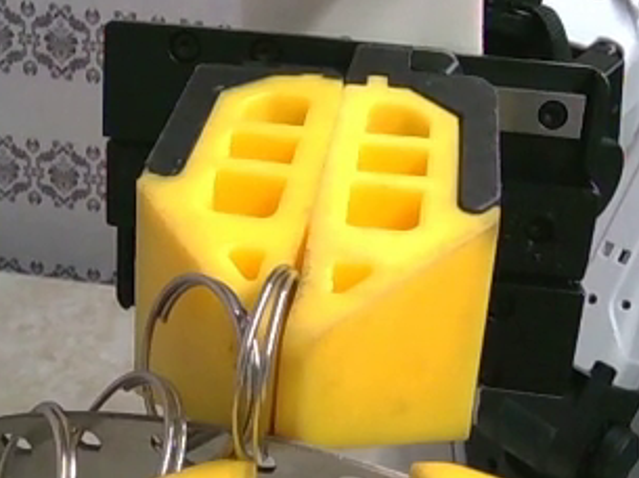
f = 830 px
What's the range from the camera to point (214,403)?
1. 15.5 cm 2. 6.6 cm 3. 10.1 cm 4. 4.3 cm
3
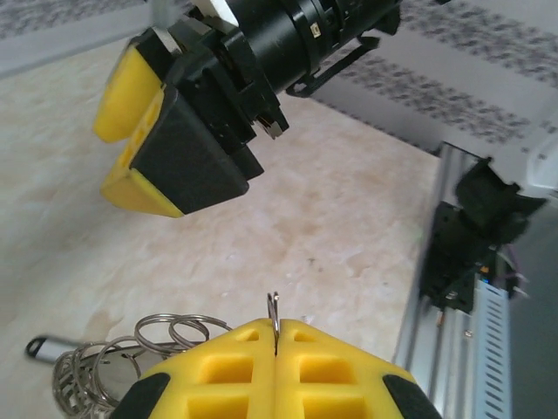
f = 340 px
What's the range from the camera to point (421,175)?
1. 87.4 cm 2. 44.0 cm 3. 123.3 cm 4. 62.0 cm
4
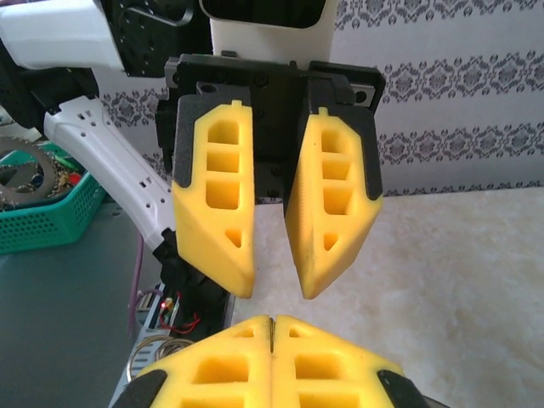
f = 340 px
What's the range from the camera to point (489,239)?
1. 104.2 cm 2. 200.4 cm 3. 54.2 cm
3
